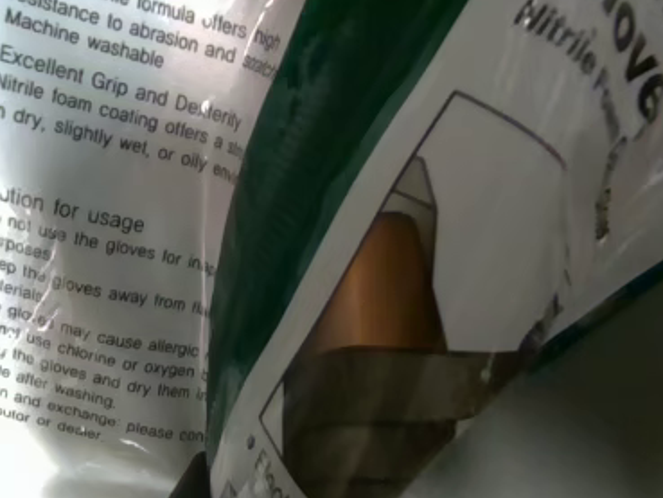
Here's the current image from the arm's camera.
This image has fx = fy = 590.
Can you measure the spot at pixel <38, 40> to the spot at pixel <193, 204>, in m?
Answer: About 0.04 metres
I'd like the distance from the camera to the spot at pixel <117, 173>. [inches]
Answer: About 4 inches
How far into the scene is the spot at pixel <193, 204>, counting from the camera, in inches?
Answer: About 4 inches
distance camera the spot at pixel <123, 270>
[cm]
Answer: About 10 centimetres
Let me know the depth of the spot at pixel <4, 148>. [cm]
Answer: About 10 centimetres
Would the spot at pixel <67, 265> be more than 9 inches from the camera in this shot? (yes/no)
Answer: No
